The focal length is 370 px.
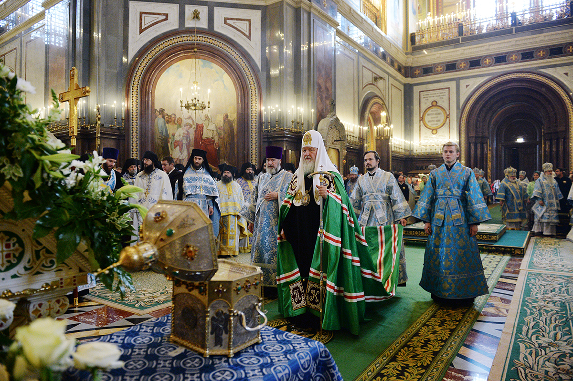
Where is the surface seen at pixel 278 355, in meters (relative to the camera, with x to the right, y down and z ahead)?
(-0.03, 0.54, 1.19)

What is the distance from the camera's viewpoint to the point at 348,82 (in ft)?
47.5

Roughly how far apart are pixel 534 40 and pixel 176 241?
69.5 feet

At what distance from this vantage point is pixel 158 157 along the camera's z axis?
10.1 m

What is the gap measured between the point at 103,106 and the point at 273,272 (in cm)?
735

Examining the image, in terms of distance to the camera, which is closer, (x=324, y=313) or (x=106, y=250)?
(x=106, y=250)

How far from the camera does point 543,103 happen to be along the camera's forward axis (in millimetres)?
17672

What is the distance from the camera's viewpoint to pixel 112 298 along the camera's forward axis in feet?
15.3

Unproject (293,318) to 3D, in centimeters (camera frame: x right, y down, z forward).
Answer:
(8, 131, 374)

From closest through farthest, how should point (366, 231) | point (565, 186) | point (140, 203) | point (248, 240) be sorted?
point (366, 231) → point (140, 203) → point (248, 240) → point (565, 186)

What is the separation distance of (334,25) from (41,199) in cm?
1299

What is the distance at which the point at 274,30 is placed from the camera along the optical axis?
35.8 ft

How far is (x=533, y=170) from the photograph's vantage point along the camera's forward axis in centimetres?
2288

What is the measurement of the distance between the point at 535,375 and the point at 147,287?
4447 millimetres

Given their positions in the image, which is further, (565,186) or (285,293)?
(565,186)

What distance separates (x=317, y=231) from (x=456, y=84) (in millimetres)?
18220

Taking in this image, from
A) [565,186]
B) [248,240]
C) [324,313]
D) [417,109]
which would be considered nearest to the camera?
[324,313]

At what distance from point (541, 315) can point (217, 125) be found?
9.16 meters

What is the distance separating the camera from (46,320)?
666 mm

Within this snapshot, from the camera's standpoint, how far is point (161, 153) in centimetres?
1027

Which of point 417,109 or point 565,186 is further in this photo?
point 417,109

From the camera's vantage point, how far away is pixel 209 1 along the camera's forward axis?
34.9 feet

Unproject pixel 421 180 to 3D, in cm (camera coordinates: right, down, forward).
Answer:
(567, -44, 1531)
